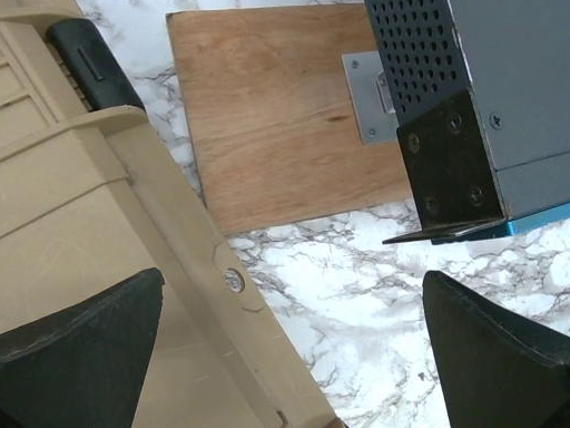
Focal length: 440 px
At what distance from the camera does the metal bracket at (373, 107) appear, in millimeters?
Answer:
464 mm.
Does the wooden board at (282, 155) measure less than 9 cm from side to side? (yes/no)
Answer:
No.
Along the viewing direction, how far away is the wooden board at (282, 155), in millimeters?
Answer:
433 mm.
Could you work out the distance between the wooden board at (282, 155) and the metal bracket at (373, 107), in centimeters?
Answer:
11.4 cm.
